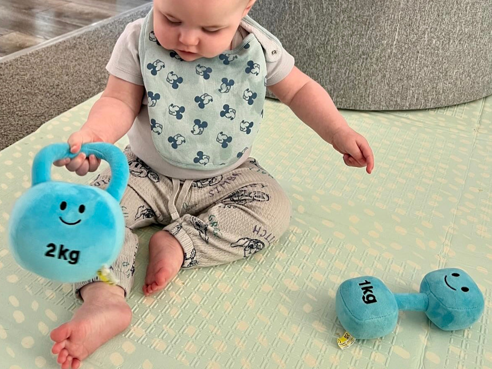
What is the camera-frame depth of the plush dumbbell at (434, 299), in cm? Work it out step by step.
Opposite edges: (335, 311), (483, 296)
Actual size across the line of sight ≈ 18.8 cm
Size in pixels = √((483 - 335)² + (311 - 296)²) = 149 px
Focal length ≈ 580 px
Depth = focal length · actual size / size in pixels = 580 · 18.8 / 149 = 73.2 cm
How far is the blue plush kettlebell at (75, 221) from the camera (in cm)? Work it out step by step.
Opposite edges: (64, 142), (64, 282)
Actual size across the line of sight ≈ 13.8 cm
Size in pixels = 282 - 142 = 140 px
Depth = focal length · actual size / size in pixels = 580 · 13.8 / 140 = 57.2 cm
